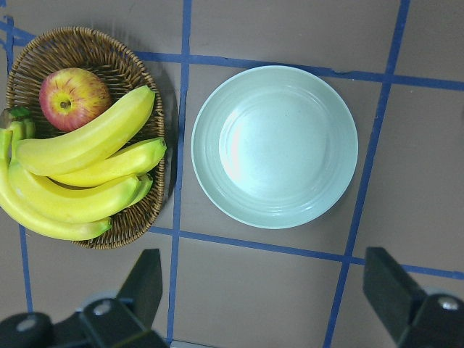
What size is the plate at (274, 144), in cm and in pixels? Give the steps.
Real size ≈ 19.6 cm
Edges: (191, 147), (357, 147)
Size in pixels = 357 - 191 = 166 px
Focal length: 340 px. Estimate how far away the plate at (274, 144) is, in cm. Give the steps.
Distance from the camera = focal length · real size / size in pixels = 340 · 19.6 / 166 = 40.1 cm
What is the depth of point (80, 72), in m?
0.374
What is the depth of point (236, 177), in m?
0.433
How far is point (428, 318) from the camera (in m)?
0.092
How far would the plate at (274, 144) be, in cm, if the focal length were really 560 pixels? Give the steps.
Distance from the camera = focal length · real size / size in pixels = 560 · 19.6 / 166 = 66.1 cm
